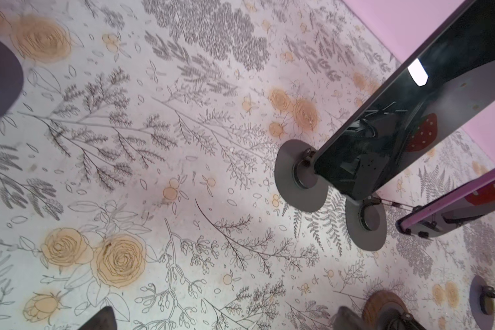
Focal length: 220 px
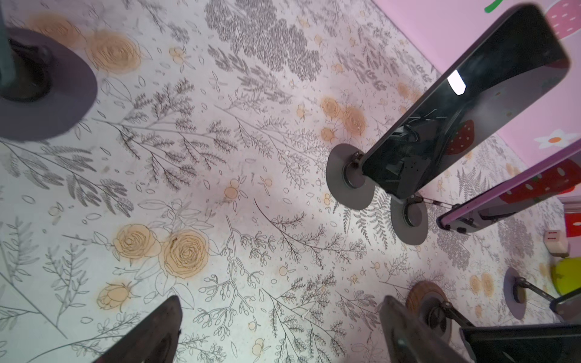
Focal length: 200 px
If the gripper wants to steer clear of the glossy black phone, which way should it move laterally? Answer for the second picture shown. left
